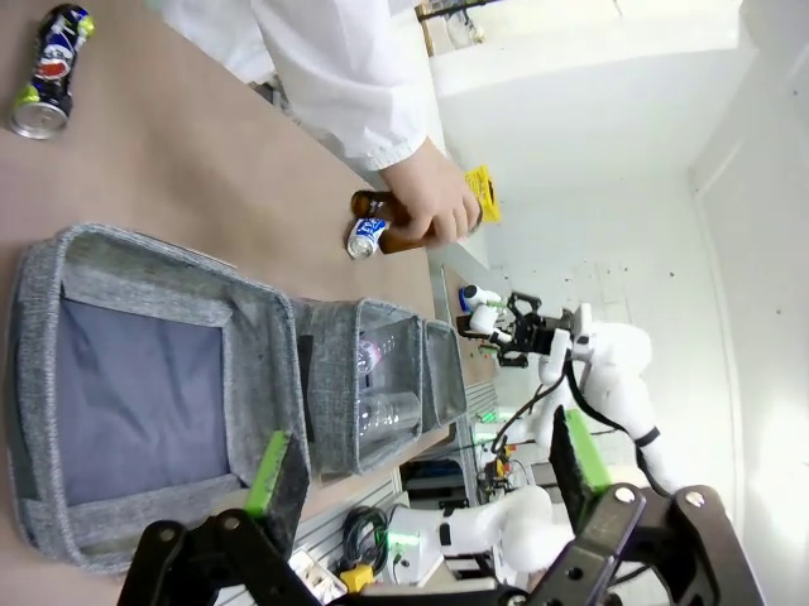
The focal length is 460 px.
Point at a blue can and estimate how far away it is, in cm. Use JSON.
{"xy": [363, 240], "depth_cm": 80.2}
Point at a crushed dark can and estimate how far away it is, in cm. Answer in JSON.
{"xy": [43, 104], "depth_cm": 23.2}
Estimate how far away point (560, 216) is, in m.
3.507
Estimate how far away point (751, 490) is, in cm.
256.6
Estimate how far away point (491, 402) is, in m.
2.786
